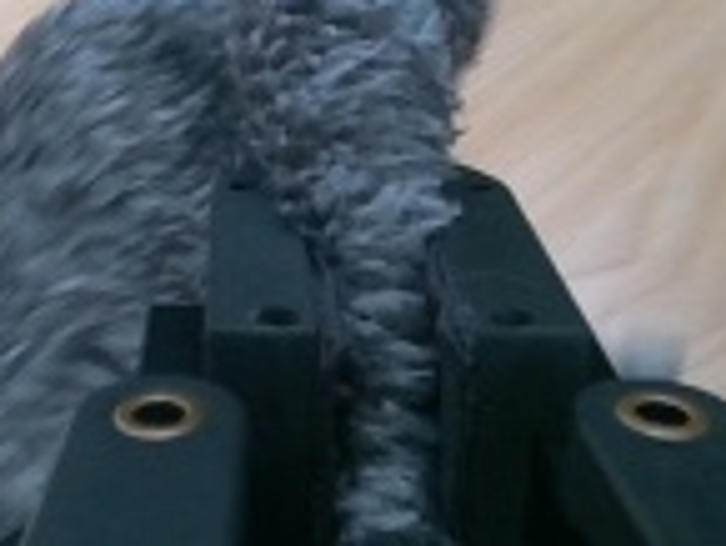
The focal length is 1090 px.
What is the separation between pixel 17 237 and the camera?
11.7 cm

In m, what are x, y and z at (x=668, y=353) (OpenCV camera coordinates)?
(0.068, 0.018, 0.249)

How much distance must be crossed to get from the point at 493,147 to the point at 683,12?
0.271 ft

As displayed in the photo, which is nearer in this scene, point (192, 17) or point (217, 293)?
point (217, 293)

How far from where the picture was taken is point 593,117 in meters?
0.30

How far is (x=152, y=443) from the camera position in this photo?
0.07m

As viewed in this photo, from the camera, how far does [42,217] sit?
0.384 feet

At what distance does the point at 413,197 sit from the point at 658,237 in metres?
0.18

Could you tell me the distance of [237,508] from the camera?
0.07 m

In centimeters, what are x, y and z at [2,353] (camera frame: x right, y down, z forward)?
(-3.7, 0.8, 11.0)

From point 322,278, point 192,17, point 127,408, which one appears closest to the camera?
point 127,408

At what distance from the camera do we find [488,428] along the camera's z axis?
85 millimetres

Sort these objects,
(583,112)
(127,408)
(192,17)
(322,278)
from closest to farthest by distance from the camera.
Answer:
(127,408)
(322,278)
(192,17)
(583,112)

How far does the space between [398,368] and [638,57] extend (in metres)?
0.24

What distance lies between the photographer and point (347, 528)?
8.9cm

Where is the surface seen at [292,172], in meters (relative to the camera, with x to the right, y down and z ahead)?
(-0.007, -0.010, 0.103)

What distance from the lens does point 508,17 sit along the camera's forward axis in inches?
12.70

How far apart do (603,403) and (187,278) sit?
1.81 inches

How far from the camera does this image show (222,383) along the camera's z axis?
0.274 ft

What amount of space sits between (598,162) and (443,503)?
208 millimetres

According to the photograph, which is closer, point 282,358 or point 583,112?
point 282,358

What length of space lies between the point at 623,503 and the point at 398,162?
44 mm

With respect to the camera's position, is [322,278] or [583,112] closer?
[322,278]
